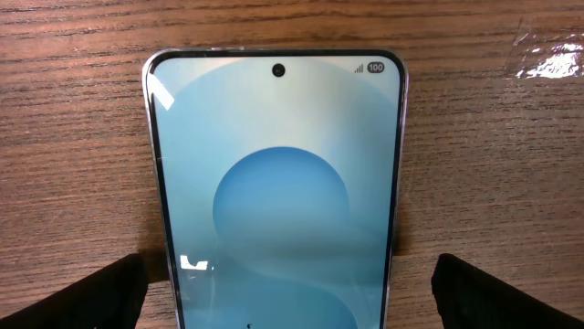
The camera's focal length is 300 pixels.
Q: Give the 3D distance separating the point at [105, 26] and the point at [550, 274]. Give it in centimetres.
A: ~17.4cm
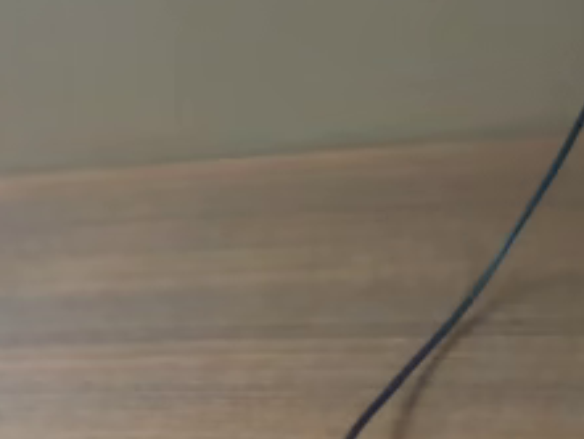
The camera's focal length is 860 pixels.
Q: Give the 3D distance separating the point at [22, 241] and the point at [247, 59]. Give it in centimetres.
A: ~20.3cm
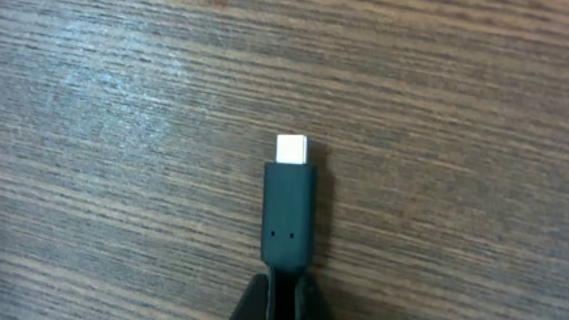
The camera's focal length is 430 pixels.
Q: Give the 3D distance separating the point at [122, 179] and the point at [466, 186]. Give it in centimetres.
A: ~8.3cm
